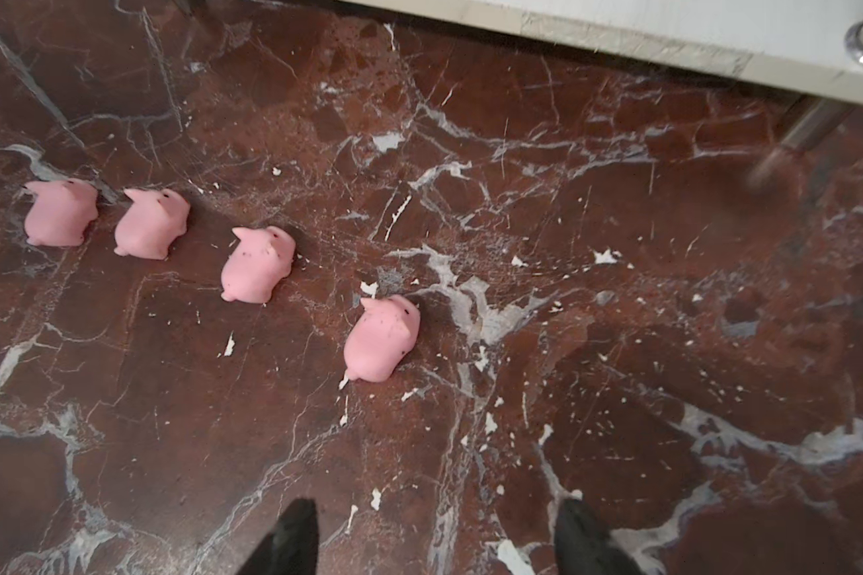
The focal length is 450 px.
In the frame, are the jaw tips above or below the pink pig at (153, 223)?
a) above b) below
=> b) below
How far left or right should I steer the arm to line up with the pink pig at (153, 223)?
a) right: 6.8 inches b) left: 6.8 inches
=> b) left: 6.8 inches
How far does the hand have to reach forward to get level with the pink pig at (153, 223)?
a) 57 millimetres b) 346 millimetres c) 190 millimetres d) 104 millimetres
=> c) 190 millimetres
